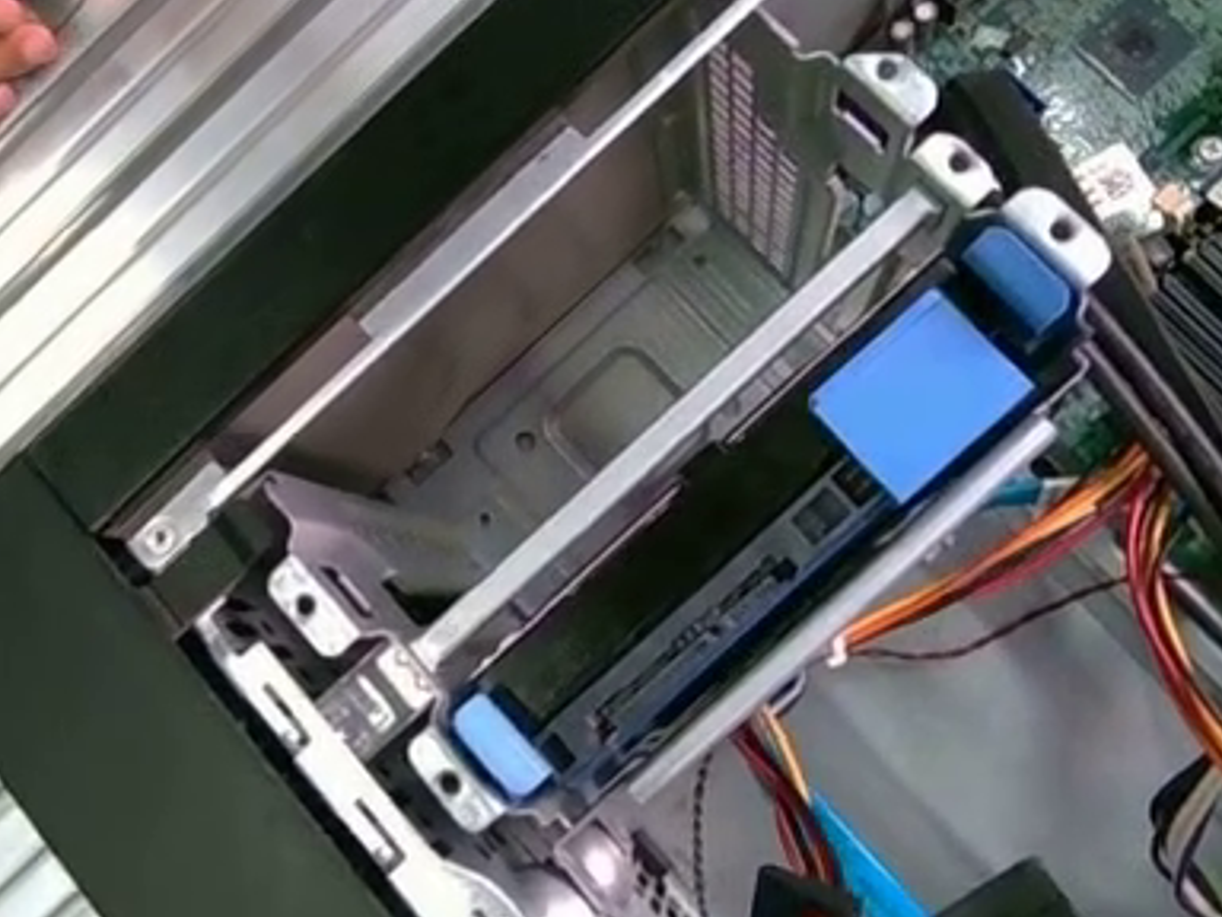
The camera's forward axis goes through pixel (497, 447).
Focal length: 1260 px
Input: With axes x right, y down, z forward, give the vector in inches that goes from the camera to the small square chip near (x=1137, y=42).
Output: (6.5, -4.1, 12.7)
